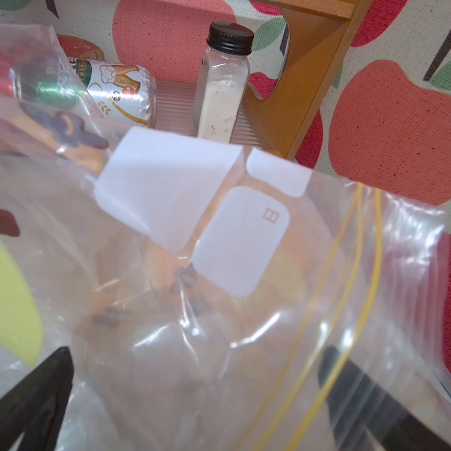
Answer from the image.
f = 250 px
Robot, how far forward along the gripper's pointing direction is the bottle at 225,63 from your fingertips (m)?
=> approximately 0.21 m
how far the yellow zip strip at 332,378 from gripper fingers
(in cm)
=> approximately 5 cm
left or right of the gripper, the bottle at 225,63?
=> right
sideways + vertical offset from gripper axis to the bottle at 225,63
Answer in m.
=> right: 0.03 m, up: 0.10 m
